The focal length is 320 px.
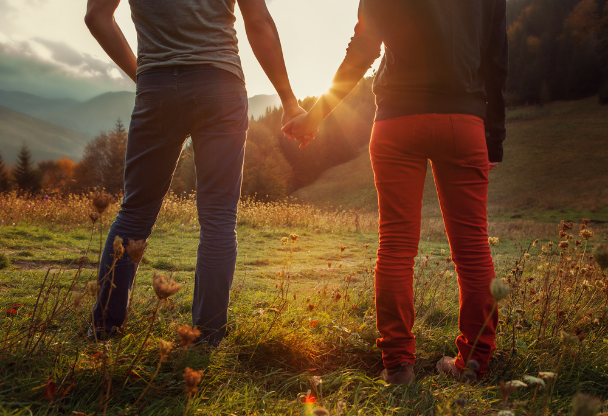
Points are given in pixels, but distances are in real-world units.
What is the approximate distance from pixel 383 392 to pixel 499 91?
4.85ft

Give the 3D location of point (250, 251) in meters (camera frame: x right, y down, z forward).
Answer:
(-0.90, 0.73, 5.45)

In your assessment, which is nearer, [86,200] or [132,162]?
[132,162]

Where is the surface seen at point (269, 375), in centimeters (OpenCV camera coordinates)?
(-15, 70, 136)

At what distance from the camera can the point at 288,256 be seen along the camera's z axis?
16.5ft

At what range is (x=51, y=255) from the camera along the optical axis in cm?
379

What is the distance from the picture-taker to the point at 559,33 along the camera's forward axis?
49938 millimetres

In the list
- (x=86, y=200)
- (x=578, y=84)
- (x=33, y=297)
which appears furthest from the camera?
(x=578, y=84)

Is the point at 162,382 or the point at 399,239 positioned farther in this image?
the point at 399,239

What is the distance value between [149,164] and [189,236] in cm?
502

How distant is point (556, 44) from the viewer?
46969 millimetres

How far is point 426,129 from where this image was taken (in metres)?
1.42

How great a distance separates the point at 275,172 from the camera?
2930 cm

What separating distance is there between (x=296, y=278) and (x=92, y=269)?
6.88ft

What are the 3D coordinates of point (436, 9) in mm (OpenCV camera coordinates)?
(542, -809, 1324)

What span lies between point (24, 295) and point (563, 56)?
62443 mm

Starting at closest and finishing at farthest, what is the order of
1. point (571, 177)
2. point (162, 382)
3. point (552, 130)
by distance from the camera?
point (162, 382)
point (571, 177)
point (552, 130)

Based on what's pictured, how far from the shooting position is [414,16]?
4.47ft

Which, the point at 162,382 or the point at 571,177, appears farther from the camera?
the point at 571,177

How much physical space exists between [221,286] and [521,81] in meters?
59.4

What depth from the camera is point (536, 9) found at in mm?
55156

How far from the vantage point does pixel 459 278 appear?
154 centimetres

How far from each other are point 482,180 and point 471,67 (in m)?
0.50
